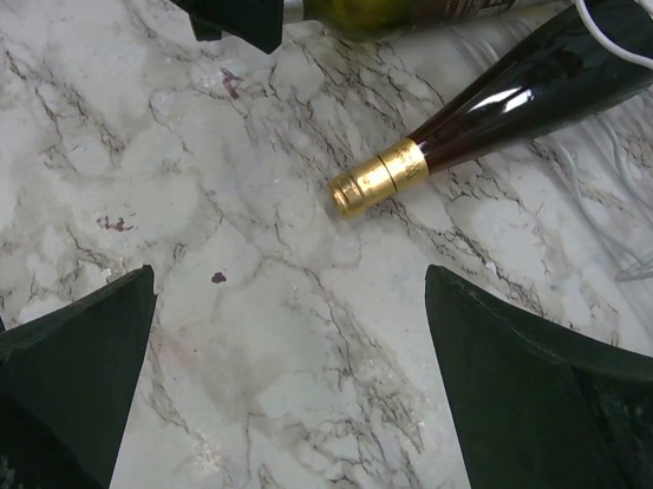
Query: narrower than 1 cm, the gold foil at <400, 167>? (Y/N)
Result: N
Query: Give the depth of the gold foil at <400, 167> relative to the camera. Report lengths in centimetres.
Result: 29.3
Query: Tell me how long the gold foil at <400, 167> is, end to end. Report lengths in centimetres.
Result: 6.4
